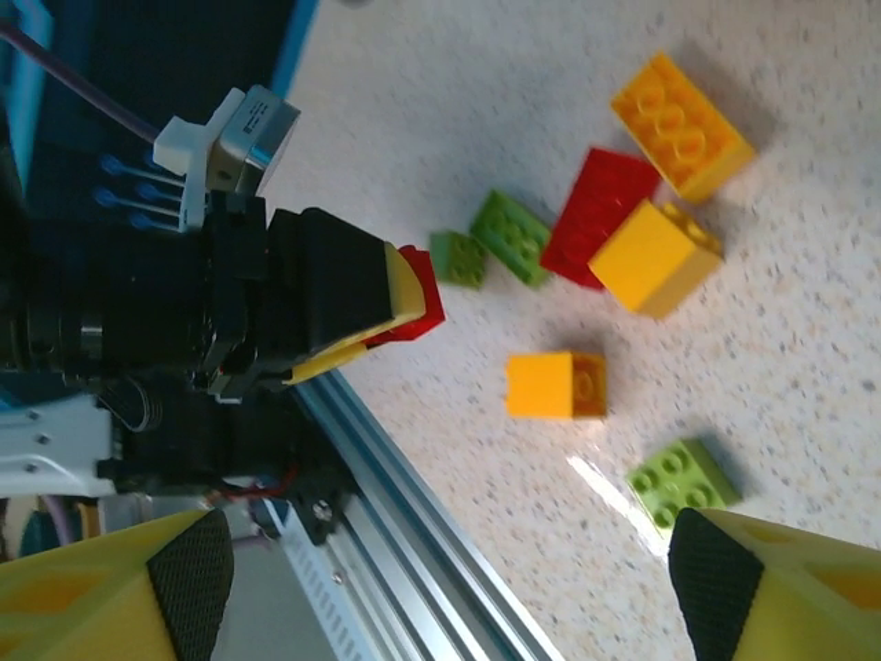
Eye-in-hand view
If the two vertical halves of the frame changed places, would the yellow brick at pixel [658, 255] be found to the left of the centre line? yes
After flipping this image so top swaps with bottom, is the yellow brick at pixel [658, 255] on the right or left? right
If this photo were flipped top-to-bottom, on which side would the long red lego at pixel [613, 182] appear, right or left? right
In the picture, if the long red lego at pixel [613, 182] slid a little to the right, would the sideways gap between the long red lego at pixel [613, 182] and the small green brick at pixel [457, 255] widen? yes
